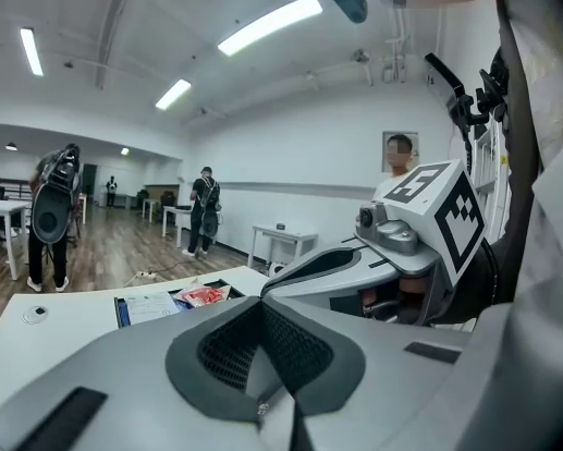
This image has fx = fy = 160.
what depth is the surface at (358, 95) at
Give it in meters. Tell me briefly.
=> Depth: 1.90 metres.
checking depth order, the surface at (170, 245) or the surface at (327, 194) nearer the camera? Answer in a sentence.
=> It's the surface at (327, 194).
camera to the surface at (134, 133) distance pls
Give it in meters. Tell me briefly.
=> 2.57 metres, roughly.
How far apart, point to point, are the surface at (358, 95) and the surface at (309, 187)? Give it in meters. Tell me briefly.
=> Roughly 1.57 metres in a straight line.
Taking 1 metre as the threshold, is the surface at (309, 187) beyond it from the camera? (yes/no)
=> Yes.
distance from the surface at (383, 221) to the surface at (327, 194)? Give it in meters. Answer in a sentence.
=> My estimate is 2.29 metres.
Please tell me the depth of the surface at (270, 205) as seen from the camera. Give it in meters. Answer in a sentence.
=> It's 2.79 metres away.
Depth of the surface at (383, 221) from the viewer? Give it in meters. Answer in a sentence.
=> I'd say 0.14 metres.
